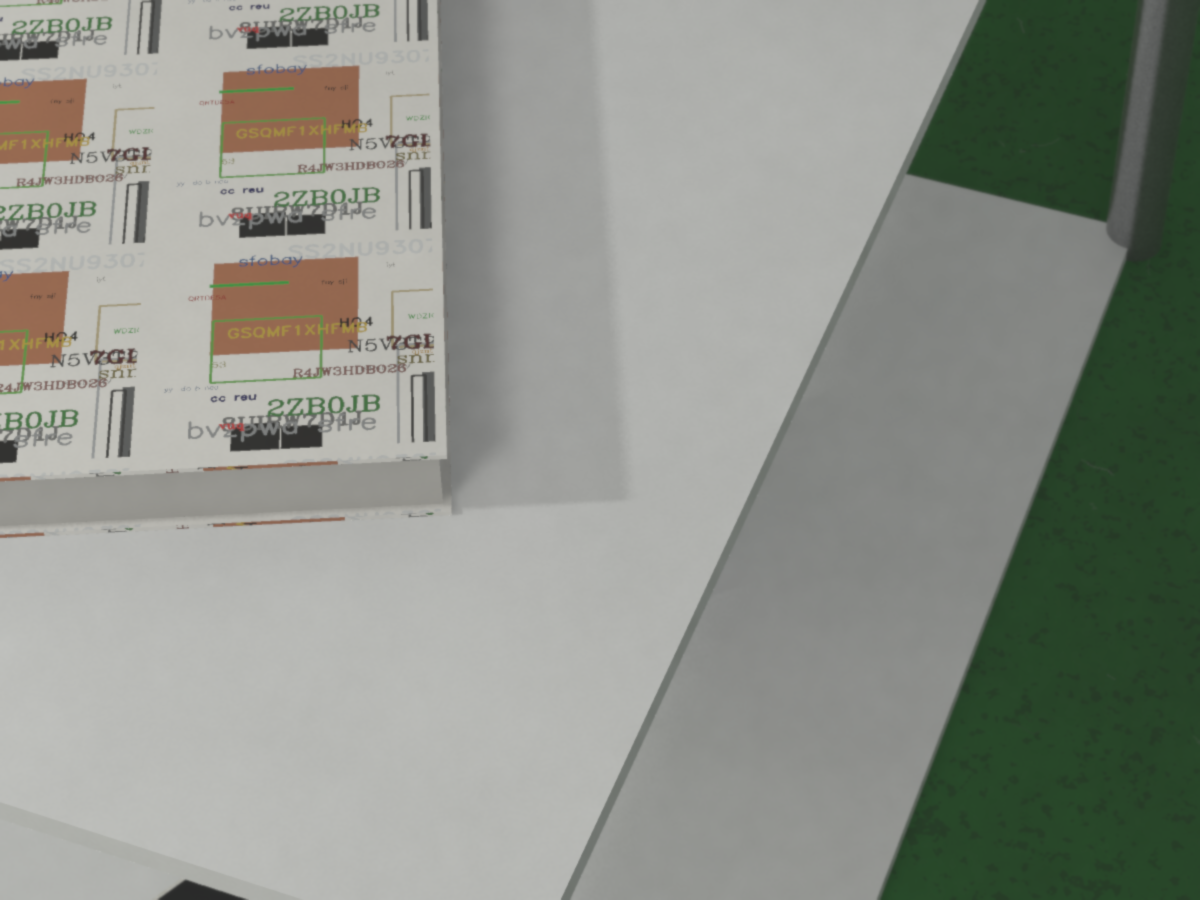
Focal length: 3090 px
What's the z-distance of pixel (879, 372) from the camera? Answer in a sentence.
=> Pixel (879, 372) sits about 100.1cm away.
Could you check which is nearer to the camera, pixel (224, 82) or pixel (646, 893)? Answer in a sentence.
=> Pixel (224, 82) is closest.
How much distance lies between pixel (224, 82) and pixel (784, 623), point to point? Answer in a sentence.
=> They're about 36.4cm apart.
